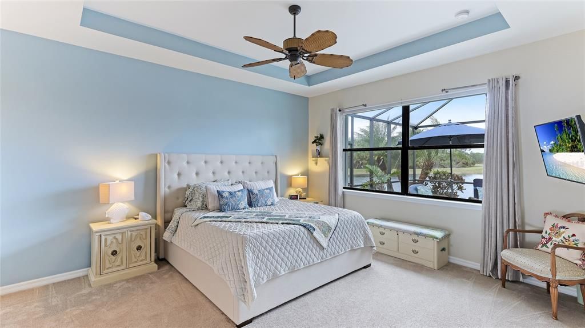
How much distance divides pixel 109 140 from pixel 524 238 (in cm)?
492

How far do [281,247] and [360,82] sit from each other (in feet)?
10.4

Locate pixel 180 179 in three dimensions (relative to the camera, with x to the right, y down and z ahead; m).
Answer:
(-1.55, 0.22, 3.78)

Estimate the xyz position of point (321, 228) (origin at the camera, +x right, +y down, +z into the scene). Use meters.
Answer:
(0.30, 0.67, 2.84)

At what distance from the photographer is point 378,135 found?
464 centimetres

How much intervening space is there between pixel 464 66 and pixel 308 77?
92.8 inches

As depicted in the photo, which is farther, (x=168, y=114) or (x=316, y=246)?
(x=168, y=114)

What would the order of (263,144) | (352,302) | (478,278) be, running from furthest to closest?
(263,144)
(478,278)
(352,302)

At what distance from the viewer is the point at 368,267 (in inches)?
134

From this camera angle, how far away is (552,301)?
2.34m

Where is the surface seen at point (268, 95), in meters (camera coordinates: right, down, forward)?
(-0.44, -1.24, 4.92)

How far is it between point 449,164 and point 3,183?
5163 mm

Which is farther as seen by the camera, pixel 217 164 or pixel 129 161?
pixel 217 164

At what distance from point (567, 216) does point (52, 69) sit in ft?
18.2

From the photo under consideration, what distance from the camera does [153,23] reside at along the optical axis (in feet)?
9.81

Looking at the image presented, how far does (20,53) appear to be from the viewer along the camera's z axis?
2.80m

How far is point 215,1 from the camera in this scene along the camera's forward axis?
8.40 feet

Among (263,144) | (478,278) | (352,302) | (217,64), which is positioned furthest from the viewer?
(263,144)

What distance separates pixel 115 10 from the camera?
2713 mm

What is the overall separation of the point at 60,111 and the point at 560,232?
17.2ft

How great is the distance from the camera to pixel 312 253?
8.92ft

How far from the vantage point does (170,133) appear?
380 cm
